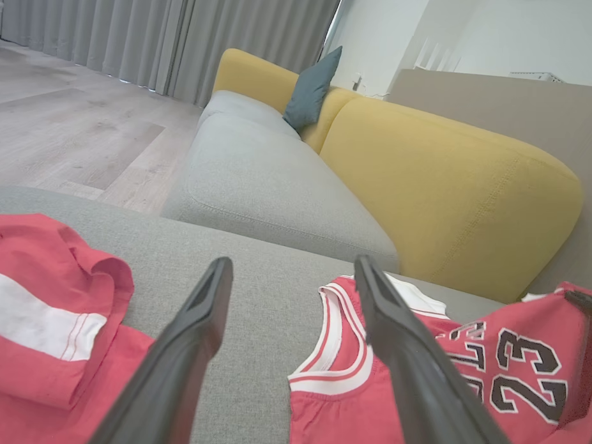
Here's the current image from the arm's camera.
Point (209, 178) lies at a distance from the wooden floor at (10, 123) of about 133 centimetres.
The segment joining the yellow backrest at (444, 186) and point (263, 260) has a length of 56 centimetres.
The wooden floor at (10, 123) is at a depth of 136 centimetres.
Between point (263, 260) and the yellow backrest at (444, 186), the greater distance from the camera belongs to the yellow backrest at (444, 186).
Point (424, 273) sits 76 centimetres from the camera.
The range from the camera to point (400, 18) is 194 centimetres.
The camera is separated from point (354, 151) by 130 centimetres.
